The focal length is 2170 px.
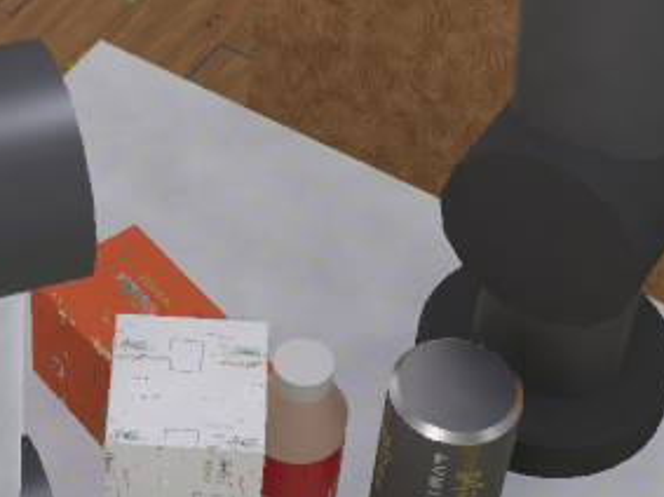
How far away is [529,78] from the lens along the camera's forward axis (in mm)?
1040

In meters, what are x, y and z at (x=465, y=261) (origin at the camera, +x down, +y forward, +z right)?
(0.007, 1.109, 0.067)

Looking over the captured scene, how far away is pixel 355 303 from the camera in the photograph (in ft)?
4.13

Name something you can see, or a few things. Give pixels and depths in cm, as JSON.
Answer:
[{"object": "bottle", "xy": [301, 446], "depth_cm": 107.7}, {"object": "box", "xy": [181, 495], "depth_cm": 96.5}]

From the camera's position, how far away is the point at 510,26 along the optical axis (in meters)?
1.52

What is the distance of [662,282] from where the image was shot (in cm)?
159.9

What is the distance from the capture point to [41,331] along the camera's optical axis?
116.8cm

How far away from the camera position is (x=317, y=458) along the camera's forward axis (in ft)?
3.57

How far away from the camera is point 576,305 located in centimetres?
108.6

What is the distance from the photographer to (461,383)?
1067mm
